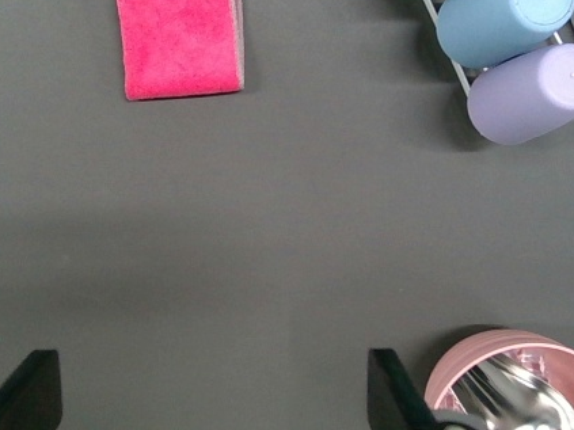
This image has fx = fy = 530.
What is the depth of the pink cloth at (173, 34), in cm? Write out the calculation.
Physical size: about 12.0 cm
Edge pixels: (122, 38), (241, 30)
Size in pixels = sqrt((241 - 122)^2 + (38 - 30)^2) = 119 px
Distance = focal length * physical size / size in pixels = 530 * 12.0 / 119 = 53.4 cm
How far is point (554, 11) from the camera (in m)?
0.396
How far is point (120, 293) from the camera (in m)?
0.604
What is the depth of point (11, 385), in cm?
12.9
